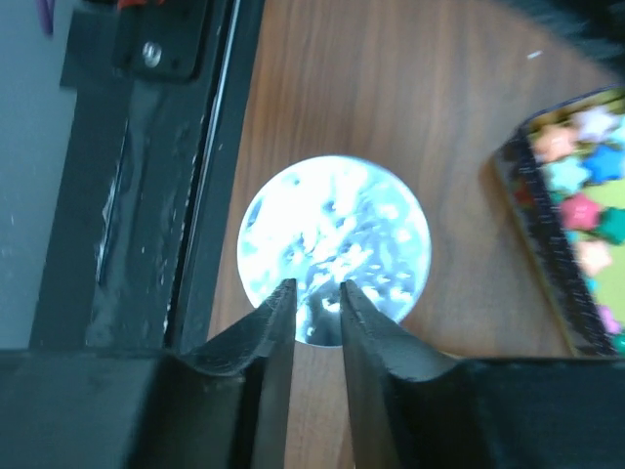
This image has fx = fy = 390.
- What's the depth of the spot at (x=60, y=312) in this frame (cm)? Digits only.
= 30
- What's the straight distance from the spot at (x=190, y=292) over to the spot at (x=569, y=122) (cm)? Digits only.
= 28
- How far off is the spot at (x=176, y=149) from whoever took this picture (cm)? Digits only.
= 29
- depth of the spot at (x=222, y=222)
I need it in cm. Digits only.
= 29
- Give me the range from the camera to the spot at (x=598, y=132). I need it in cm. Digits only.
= 23
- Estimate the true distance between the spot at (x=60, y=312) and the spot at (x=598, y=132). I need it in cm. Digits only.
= 40
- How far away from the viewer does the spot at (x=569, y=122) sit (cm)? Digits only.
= 24
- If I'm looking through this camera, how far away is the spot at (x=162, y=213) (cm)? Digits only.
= 29
